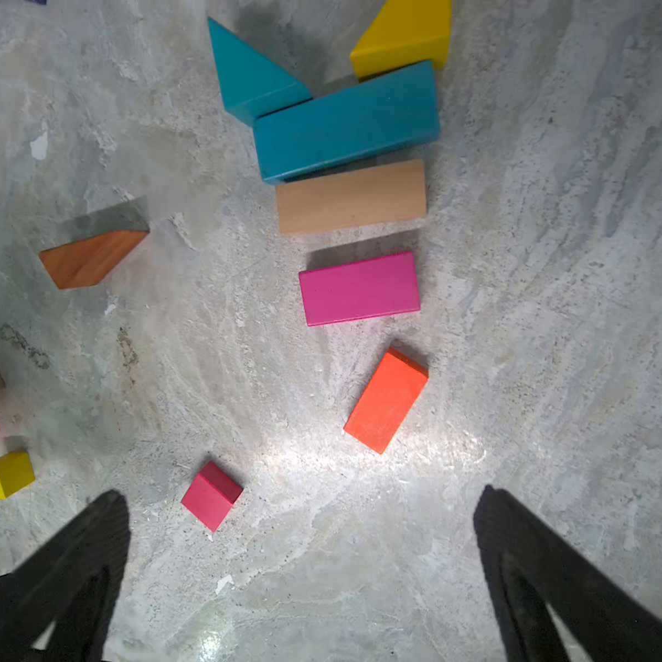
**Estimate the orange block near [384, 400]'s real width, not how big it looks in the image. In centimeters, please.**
2.5 centimeters

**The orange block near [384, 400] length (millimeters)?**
51 millimeters

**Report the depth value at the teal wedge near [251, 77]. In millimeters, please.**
179 millimeters

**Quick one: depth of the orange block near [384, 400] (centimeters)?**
20.1 centimeters

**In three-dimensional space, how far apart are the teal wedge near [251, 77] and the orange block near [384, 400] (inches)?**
6.5 inches

